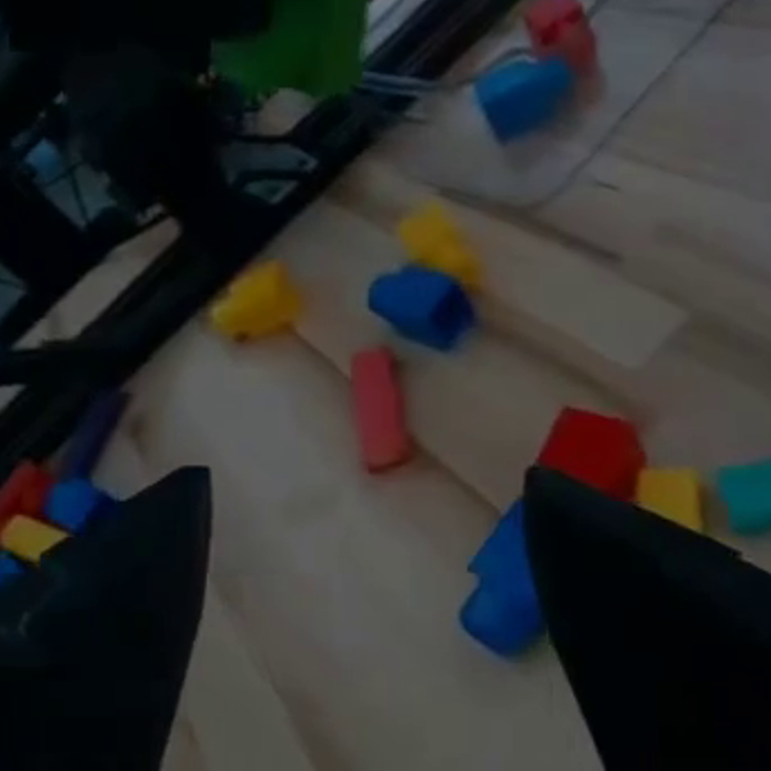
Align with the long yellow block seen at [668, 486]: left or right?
right
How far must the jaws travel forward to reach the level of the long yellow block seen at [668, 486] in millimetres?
164
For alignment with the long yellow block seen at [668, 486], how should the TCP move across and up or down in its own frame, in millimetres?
right 138, then down 92
